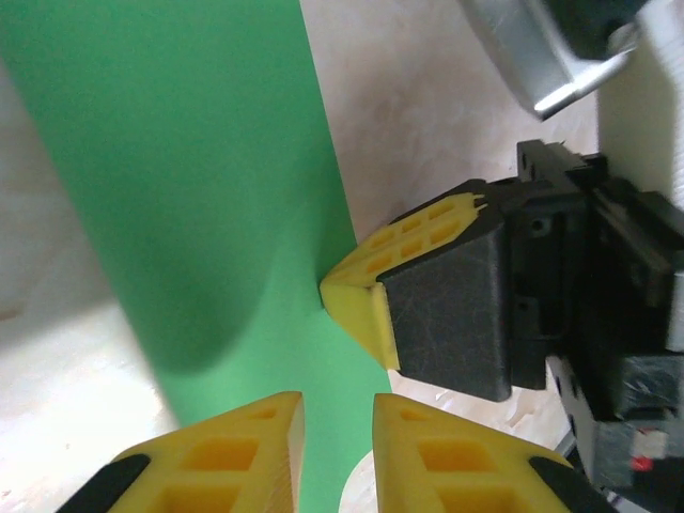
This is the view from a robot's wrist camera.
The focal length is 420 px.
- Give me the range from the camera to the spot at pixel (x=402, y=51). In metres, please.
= 0.162
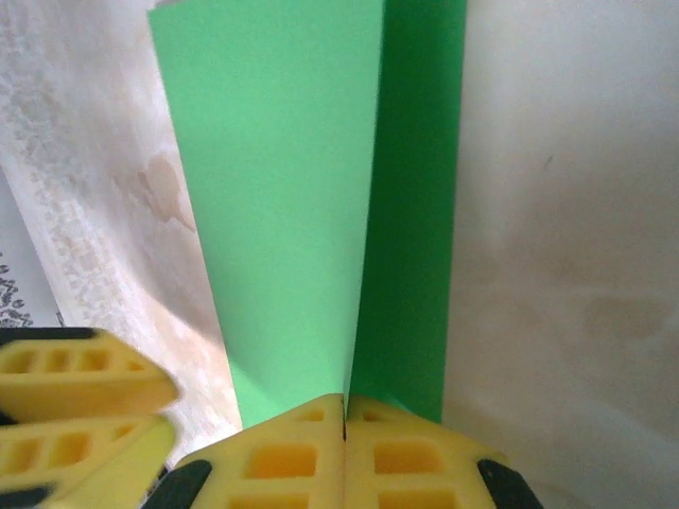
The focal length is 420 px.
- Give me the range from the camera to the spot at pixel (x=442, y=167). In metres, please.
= 0.068
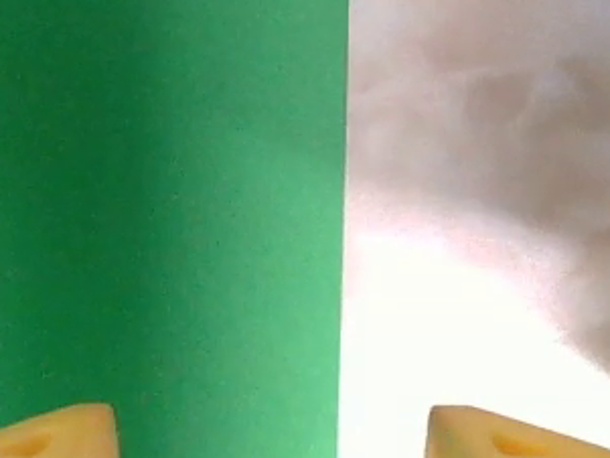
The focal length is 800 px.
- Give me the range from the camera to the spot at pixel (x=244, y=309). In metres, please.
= 0.145
